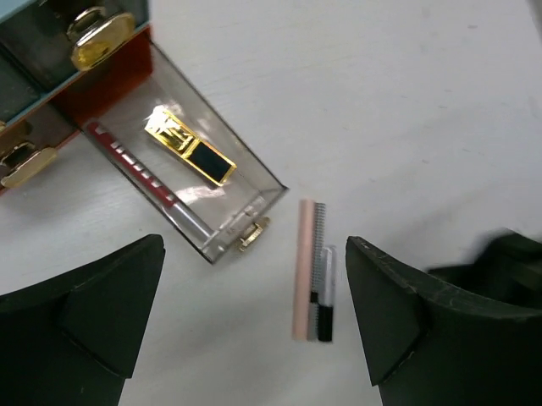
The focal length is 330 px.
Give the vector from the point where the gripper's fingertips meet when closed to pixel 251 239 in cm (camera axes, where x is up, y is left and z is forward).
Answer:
(-1.0, 0.5, 11.6)

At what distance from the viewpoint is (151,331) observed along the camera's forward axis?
0.276 m

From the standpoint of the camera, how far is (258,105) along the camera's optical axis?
0.313 meters

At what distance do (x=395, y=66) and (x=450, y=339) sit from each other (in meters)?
0.359

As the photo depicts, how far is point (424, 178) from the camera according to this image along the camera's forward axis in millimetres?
359

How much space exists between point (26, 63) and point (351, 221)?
280 mm

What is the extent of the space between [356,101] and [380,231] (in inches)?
5.34

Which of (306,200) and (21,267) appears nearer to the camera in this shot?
(21,267)

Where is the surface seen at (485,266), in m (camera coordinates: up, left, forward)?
(-0.029, -0.107, 0.159)

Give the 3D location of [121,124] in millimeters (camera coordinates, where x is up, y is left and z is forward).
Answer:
(69, 121, 279)

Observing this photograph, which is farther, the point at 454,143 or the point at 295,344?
the point at 454,143

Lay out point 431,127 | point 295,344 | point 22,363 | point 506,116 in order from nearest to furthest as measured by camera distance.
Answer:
point 22,363 < point 295,344 < point 431,127 < point 506,116

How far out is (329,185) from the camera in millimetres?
328

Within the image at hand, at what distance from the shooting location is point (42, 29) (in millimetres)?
154

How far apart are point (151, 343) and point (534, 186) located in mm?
465

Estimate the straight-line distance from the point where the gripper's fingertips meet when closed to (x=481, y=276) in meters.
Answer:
0.114

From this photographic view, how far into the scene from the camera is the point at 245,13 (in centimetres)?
31.4

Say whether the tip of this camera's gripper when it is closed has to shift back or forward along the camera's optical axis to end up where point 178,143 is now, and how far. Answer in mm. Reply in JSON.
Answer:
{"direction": "forward", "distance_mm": 116}

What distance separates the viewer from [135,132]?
282 millimetres

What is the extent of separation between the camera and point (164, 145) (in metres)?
0.268

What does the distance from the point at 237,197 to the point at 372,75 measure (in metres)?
0.195

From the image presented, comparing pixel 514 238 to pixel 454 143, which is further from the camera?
pixel 454 143

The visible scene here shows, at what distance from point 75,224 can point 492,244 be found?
28.3 cm

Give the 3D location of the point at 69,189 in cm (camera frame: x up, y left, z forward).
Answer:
(1.3, 15.7, 26.5)

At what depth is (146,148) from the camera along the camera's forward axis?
283 mm

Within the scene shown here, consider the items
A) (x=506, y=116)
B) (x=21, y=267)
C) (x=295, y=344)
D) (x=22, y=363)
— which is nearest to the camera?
(x=22, y=363)

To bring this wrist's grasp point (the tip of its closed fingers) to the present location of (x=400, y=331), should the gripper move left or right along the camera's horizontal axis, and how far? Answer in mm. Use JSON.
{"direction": "right", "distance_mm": 42}
